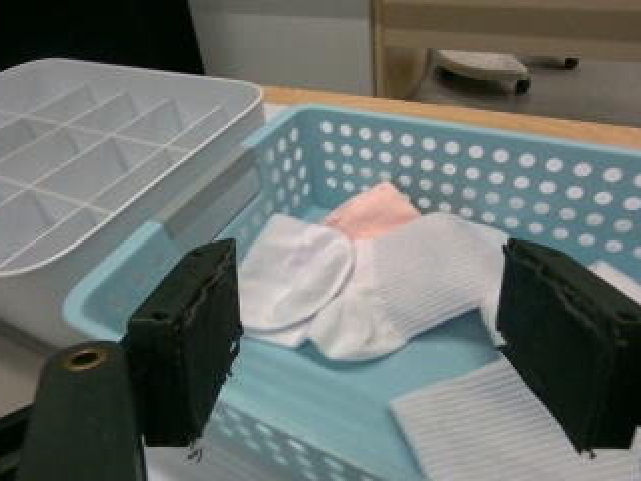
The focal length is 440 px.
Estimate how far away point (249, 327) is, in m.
0.26
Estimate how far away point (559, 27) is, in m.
1.20
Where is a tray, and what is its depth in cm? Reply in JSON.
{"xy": [97, 135], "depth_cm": 37.0}
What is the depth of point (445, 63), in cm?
183.8
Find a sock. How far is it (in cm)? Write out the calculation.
Position in the image: (427, 269)
Endpoints: (308, 332), (495, 231)
Span in pixels = sqrt((495 - 308)^2 + (332 - 231)^2) = 213 px
Actual span: about 13.5 cm
Depth = focal length * actual span / span in pixels = 440 * 13.5 / 213 = 27.9 cm
